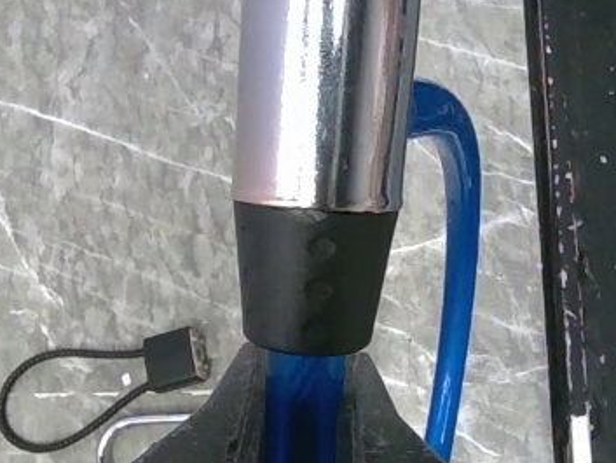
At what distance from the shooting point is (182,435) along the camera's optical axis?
0.097 metres

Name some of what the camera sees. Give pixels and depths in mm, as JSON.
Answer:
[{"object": "chrome cylinder", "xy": [330, 44], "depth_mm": 97}]

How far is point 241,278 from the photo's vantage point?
0.111 m

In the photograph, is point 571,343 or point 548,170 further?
point 548,170

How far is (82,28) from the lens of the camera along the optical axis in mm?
542

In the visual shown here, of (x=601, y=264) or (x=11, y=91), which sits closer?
(x=601, y=264)

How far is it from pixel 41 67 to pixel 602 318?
0.407 m

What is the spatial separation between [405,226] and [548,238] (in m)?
0.086

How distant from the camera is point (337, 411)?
0.110 meters

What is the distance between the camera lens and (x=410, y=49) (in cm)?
10.4

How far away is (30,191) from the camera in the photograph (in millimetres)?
517

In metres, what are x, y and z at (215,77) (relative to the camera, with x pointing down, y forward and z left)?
(-0.101, 0.510, 0.060)

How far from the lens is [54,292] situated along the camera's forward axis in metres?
0.495

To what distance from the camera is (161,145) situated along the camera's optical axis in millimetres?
506

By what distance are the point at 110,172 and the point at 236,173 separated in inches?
16.56

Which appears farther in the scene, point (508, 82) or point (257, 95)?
point (508, 82)

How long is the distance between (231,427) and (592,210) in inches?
15.07

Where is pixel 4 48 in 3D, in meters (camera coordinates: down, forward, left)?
(-0.129, 0.551, 0.213)
